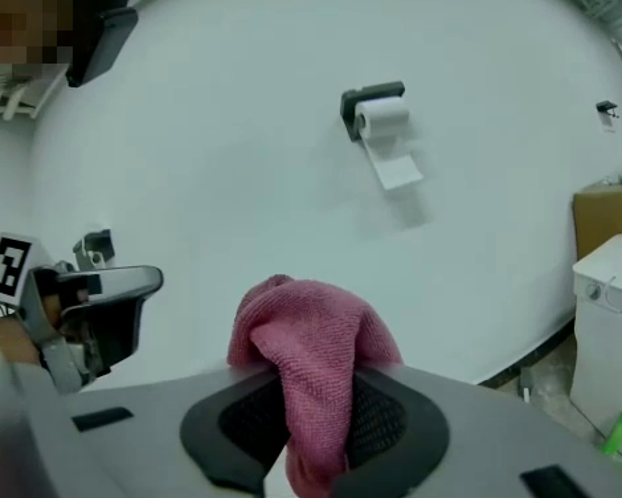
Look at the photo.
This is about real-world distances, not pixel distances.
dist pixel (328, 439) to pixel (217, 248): 0.590 m.
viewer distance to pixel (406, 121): 0.402 m.
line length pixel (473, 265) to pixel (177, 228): 0.943 m.
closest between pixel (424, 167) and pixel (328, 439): Pixel (328, 439).
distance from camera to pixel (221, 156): 0.554 m.
